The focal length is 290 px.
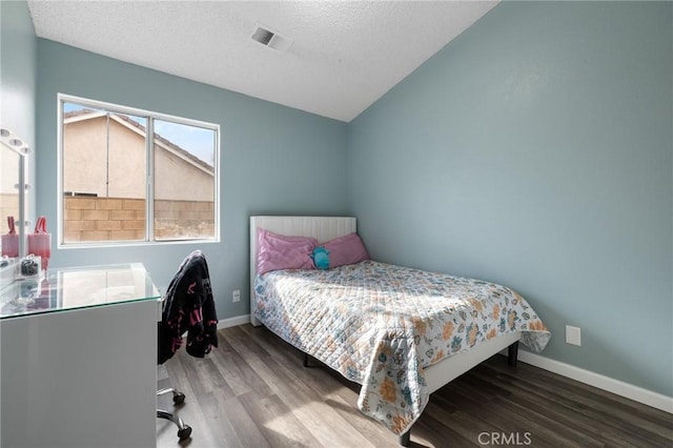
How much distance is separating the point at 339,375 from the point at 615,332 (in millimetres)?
1851

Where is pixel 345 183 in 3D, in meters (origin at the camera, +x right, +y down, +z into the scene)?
(0.12, -0.54, 3.92)

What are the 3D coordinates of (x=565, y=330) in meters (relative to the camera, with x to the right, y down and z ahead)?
(1.65, 0.77, 2.10)

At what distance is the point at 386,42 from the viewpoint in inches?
103

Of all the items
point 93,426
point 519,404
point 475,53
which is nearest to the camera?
point 93,426

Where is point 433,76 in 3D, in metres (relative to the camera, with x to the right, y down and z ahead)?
(0.97, -1.47, 2.89)

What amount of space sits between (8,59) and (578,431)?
348 cm

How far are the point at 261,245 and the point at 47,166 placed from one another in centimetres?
170

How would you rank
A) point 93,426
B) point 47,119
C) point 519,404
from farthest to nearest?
1. point 47,119
2. point 519,404
3. point 93,426

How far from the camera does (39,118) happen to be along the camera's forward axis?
2107mm

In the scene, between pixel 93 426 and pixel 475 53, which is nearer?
pixel 93 426

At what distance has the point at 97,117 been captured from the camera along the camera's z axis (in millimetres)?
2410

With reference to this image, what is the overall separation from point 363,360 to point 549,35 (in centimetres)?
264

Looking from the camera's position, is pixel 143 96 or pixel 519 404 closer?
pixel 519 404

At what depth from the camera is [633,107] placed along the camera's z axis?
183 cm

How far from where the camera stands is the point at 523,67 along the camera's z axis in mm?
2303

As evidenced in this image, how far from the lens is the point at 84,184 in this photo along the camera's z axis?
7.70 feet

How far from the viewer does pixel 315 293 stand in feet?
6.97

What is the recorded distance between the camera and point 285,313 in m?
2.34

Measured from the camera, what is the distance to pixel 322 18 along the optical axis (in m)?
2.25

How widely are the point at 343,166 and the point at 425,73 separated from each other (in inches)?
57.3

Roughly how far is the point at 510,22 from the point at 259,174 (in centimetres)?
262

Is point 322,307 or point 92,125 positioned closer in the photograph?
point 322,307
